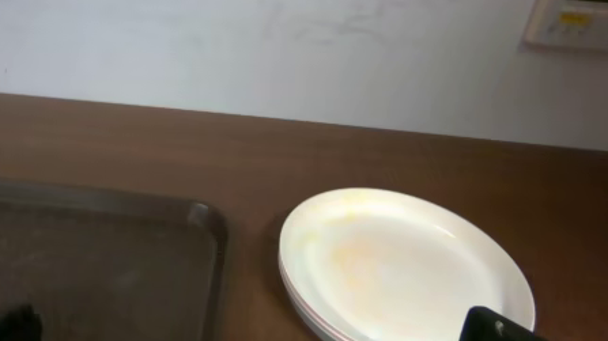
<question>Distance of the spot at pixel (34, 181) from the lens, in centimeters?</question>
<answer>About 40.6 centimeters</answer>
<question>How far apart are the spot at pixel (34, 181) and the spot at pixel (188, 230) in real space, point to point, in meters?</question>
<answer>About 0.171 meters</answer>
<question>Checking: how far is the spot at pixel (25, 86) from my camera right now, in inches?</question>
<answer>About 22.6 inches</answer>
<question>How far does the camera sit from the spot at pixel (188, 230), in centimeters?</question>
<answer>About 38.1 centimeters</answer>
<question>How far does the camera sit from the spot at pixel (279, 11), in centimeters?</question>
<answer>About 56.0 centimeters</answer>
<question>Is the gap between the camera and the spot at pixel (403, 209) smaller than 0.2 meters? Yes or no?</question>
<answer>No</answer>
